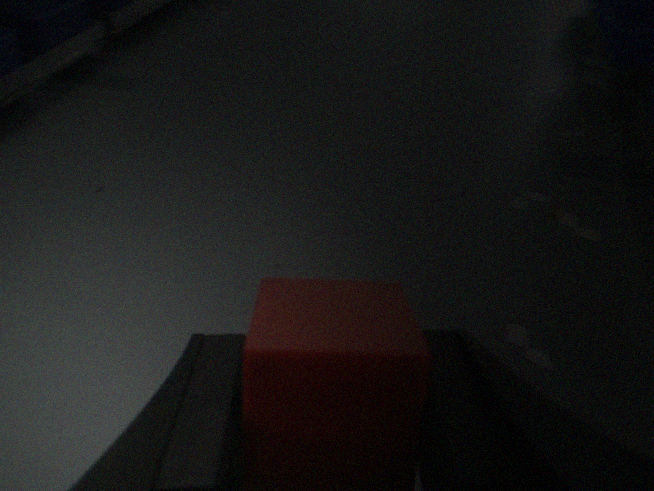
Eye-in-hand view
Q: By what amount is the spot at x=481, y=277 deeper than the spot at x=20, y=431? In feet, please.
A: 1.2
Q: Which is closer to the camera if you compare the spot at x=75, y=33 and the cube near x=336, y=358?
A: cube near x=336, y=358
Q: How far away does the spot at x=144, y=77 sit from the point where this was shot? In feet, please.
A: 7.9
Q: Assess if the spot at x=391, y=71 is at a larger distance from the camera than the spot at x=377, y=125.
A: Yes.
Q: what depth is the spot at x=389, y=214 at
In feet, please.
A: 5.6
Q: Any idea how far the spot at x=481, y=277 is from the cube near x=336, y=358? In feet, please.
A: 4.8
